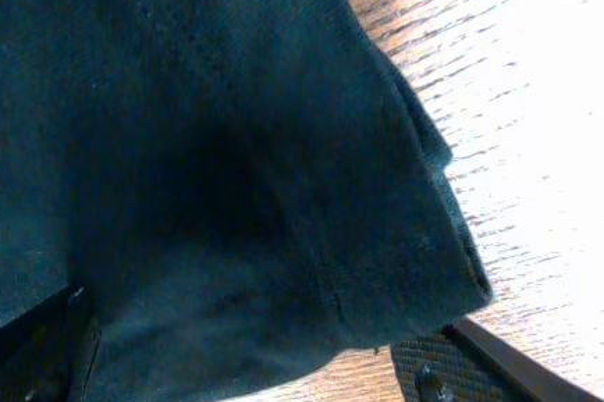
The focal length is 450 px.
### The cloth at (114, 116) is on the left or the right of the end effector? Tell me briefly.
The lateral correction needed for the cloth at (114, 116) is to the left.

